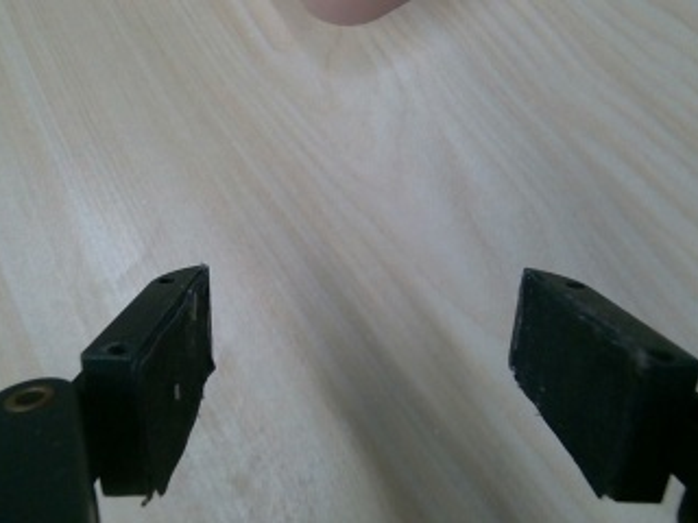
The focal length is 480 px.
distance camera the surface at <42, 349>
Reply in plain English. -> From the viewpoint of this photo, the surface at <42, 349> is 150 mm away.
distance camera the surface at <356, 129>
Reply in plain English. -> From the viewpoint of this photo, the surface at <356, 129> is 159 mm away.
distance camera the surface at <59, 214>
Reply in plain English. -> From the viewpoint of this photo, the surface at <59, 214> is 161 mm away.
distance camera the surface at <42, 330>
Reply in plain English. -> From the viewpoint of this photo, the surface at <42, 330> is 152 mm away.
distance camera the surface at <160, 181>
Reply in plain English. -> From the viewpoint of this photo, the surface at <160, 181> is 161 mm away.
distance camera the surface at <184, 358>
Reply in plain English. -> From the viewpoint of this photo, the surface at <184, 358> is 79 mm away.
